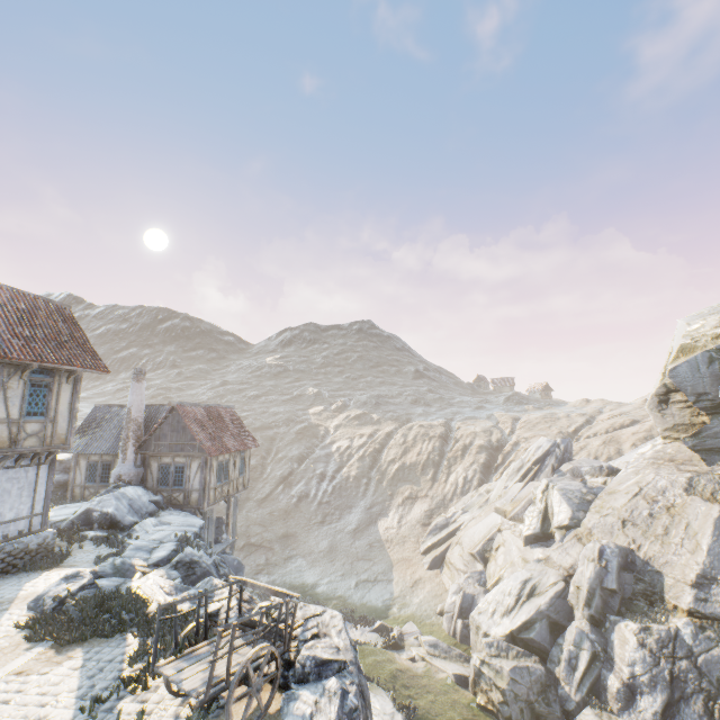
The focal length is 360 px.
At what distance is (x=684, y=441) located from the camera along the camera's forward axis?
21094 millimetres

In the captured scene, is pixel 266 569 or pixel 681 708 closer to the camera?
pixel 681 708

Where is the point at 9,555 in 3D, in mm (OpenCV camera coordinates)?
(-11712, 6523, 12031)

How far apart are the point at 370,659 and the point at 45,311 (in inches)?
947

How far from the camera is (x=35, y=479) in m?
13.1

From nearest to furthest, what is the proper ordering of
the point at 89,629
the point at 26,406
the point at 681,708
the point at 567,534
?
the point at 89,629 → the point at 26,406 → the point at 681,708 → the point at 567,534

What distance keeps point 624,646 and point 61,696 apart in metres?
21.1

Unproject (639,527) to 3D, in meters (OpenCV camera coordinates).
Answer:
(15.70, 9.38, 20.22)

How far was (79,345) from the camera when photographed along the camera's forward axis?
14797mm

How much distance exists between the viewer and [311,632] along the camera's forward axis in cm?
813

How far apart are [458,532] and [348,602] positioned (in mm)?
12234

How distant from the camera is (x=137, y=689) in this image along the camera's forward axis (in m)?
6.78

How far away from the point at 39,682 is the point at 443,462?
4694 centimetres

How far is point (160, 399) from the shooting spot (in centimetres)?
7744

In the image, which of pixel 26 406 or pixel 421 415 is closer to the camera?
pixel 26 406

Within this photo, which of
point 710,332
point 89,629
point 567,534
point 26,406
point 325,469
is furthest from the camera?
point 325,469

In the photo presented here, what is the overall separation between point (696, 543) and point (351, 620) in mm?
21771

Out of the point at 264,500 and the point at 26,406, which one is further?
the point at 264,500

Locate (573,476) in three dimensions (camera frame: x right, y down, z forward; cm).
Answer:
(1713, 935, 2892)

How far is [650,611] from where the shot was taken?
16.8 metres

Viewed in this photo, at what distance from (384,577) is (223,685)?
29715 mm

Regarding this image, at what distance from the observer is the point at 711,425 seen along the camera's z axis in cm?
2012

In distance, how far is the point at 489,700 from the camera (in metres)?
17.1
